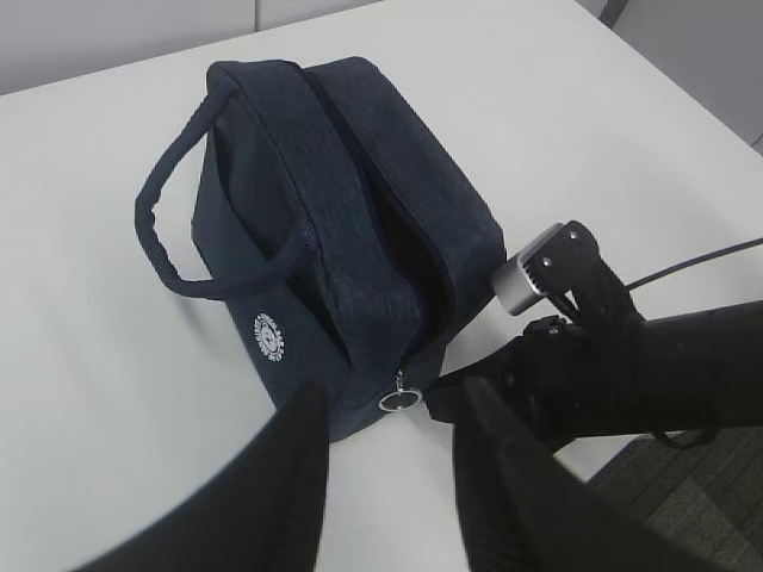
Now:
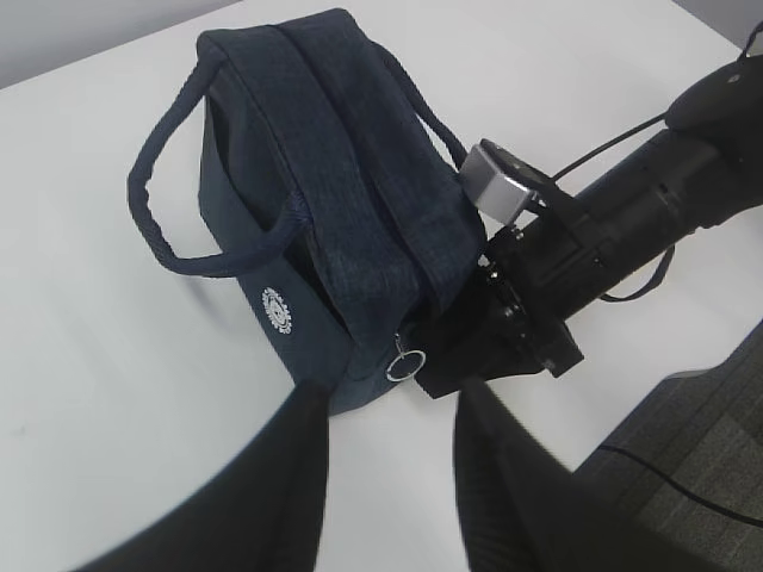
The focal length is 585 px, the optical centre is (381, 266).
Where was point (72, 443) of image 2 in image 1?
[46, 457]
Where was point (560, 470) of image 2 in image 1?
on the gripper
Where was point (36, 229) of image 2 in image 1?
[31, 237]
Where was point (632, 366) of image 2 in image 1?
hidden
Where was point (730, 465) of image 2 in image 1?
[690, 528]
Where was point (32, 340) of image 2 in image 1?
[16, 348]
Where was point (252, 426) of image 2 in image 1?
[230, 453]
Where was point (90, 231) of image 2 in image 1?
[85, 244]
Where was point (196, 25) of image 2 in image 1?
[207, 52]
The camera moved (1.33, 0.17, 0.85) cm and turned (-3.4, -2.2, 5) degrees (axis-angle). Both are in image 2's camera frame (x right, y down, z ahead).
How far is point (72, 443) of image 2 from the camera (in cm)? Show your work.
Same point in image 1: (46, 457)
Lens distortion: small
Corrected for the turn = (46, 457) rotated by (3.4, 2.2, -5) degrees = (97, 442)
Shift in x = 97 − 72 = 25 px
Pixels from centre = 97 − 381 = -284 px
Depth = (focal length × move right − pixels from centre × move ahead) ÷ shift = (585 × 1.33 − (-284) × 0.85) ÷ 25 = (778.05 − (-241.4)) ÷ 25 = 1019.45 ÷ 25 = 40.8 cm
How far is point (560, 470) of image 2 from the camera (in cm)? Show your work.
Same point in image 1: it moves with the camera, so can't triangulate
Depth by eye ≈ 8.5 cm
